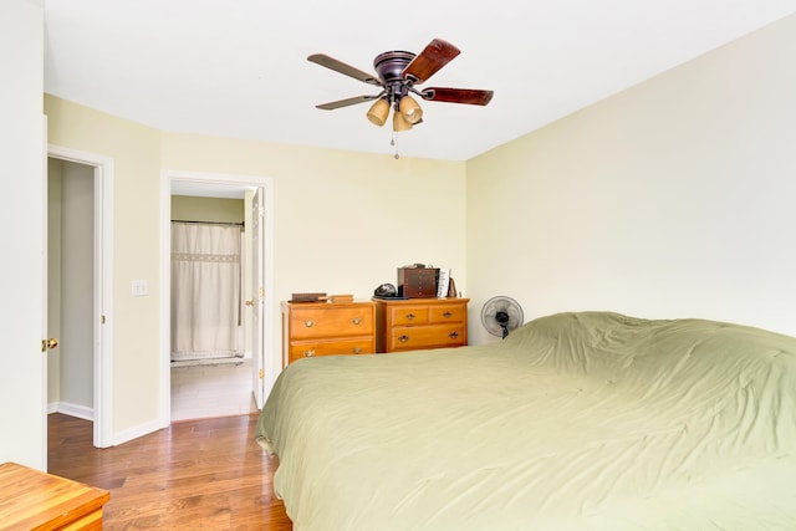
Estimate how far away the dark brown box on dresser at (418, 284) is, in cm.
373.4
